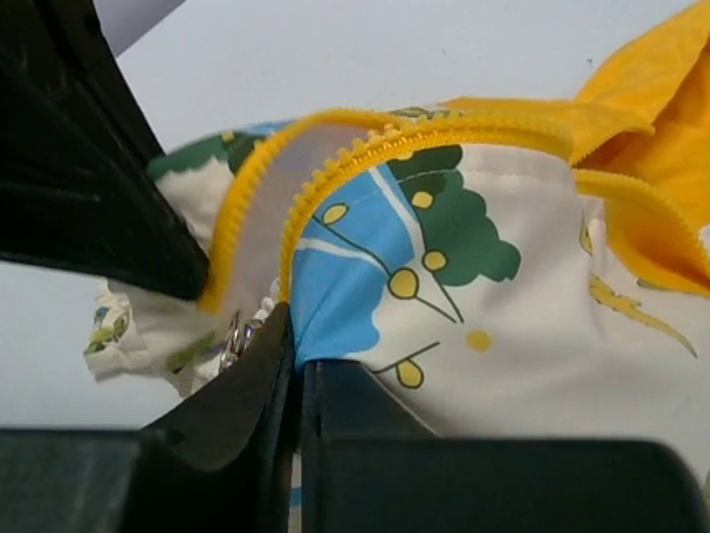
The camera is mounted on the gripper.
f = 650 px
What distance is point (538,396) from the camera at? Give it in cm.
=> 12.0
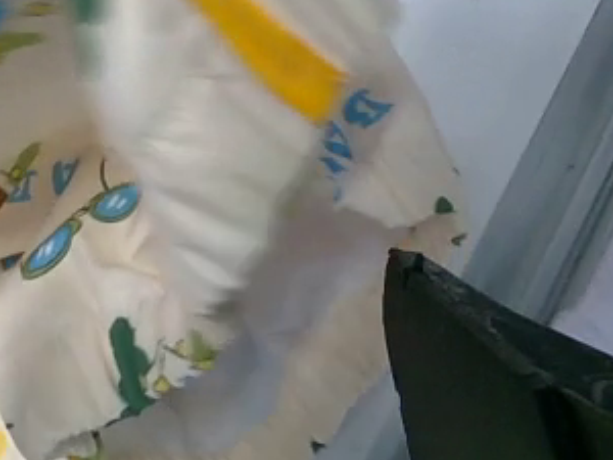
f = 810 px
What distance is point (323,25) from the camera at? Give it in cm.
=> 13.3
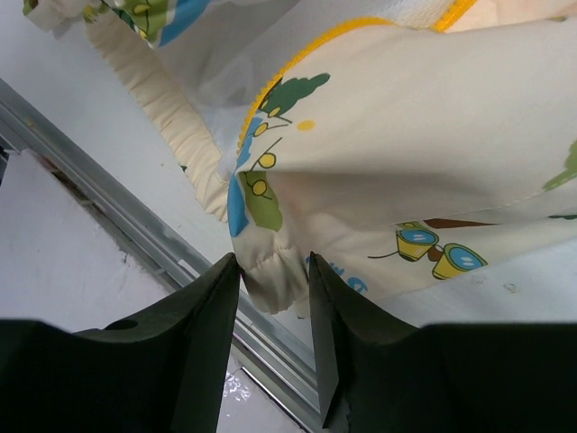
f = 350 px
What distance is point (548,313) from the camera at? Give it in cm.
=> 16.9
